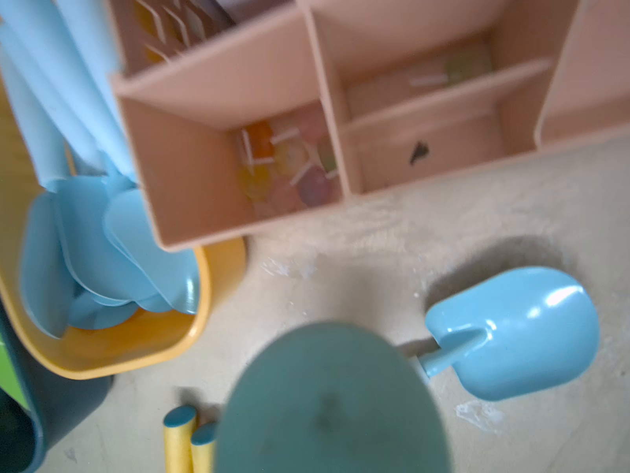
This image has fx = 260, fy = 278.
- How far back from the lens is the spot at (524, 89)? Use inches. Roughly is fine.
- Approximately 4 in.
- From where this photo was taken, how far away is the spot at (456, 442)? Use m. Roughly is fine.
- Approximately 0.19 m.
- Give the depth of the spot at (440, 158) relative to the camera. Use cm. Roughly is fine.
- Approximately 15 cm.
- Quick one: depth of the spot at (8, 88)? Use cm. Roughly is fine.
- Approximately 20 cm.
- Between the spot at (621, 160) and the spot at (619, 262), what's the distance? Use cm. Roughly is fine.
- Approximately 6 cm.
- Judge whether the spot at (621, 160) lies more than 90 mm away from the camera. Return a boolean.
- True
